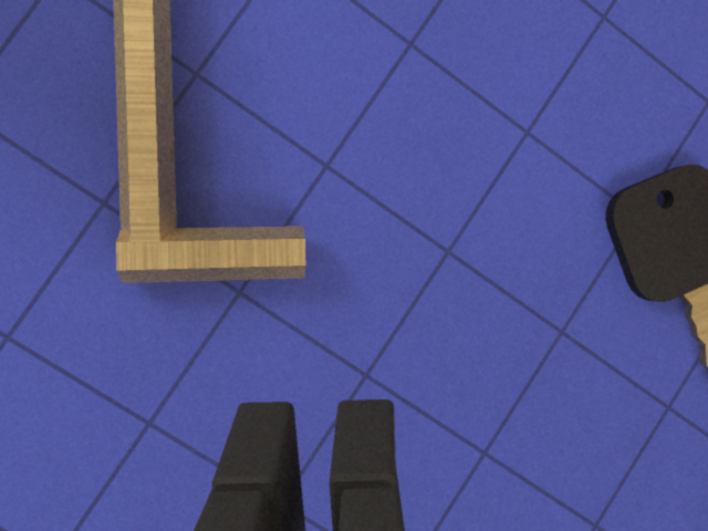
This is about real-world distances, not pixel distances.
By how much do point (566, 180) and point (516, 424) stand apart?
0.171 feet

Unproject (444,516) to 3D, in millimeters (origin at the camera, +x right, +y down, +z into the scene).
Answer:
(19, 52, 140)

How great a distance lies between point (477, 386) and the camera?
5.55 inches

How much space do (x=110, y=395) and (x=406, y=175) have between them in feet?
0.233

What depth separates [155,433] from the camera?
0.133 metres

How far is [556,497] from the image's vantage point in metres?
0.144

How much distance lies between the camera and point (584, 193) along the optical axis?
0.143 meters

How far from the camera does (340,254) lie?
137mm

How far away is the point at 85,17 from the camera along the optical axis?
0.425 ft

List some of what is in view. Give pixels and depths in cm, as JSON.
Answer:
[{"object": "hex key", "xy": [154, 175], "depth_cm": 12.3}]

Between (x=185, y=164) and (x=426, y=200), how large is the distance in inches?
1.88

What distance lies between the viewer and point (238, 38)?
13.3 centimetres

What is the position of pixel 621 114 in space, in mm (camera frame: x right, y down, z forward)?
(57, -32, 144)

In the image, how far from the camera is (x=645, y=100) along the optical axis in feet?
0.474

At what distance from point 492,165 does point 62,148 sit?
8.3cm
